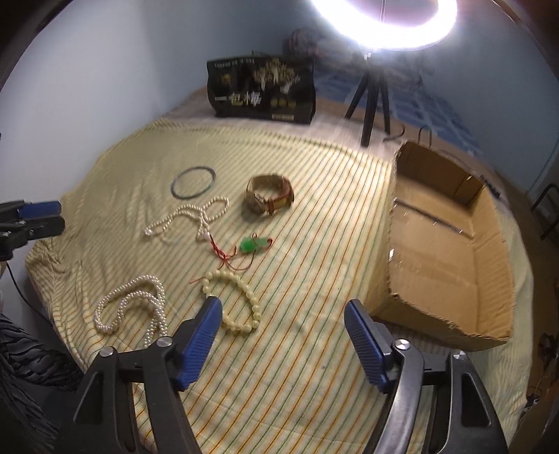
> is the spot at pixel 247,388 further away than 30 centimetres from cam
no
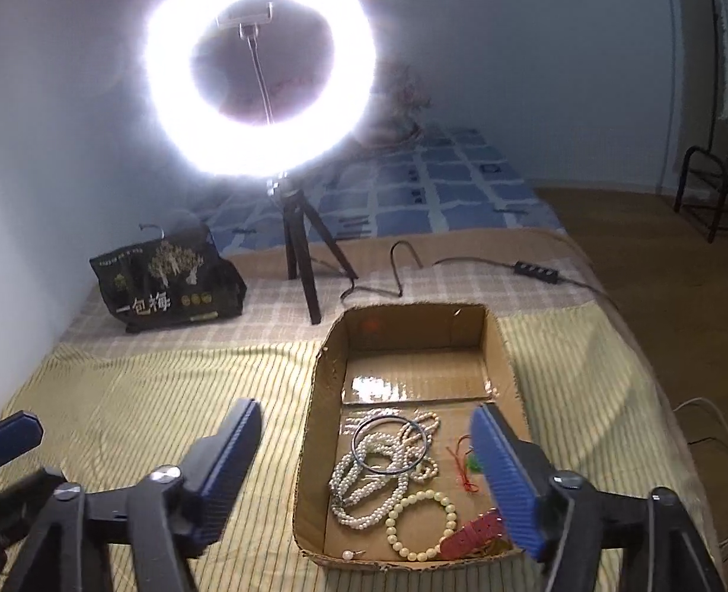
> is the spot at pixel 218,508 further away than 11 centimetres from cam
no
